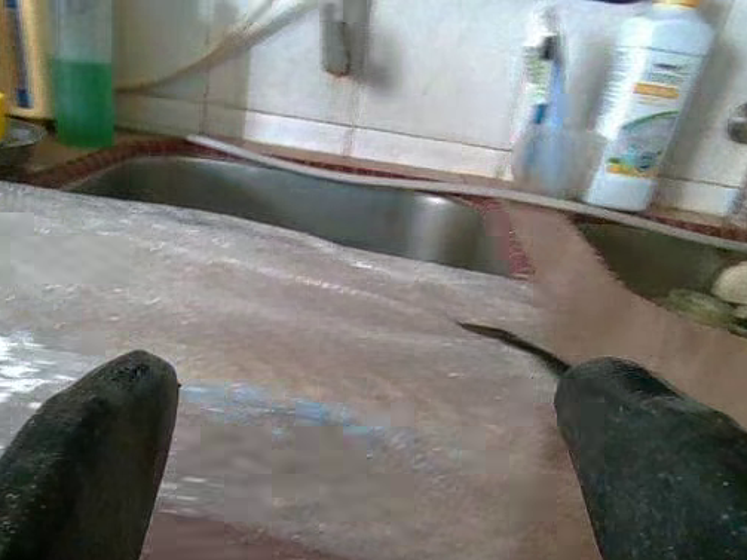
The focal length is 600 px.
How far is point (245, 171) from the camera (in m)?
0.70
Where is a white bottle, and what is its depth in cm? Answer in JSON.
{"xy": [664, 43], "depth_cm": 59.5}
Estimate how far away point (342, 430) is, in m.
0.24
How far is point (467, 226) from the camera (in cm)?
64.3
